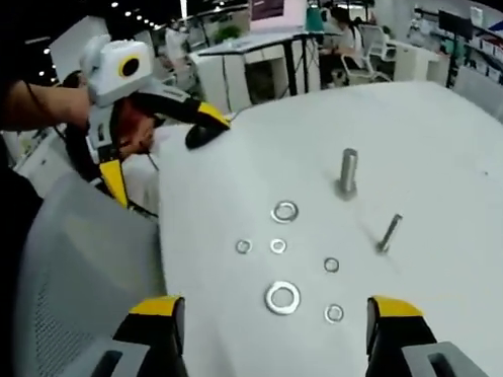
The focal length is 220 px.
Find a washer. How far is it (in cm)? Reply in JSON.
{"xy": [279, 285], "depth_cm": 21.2}
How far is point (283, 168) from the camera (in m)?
0.336
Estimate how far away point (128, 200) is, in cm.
16.6
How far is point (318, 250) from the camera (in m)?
0.232
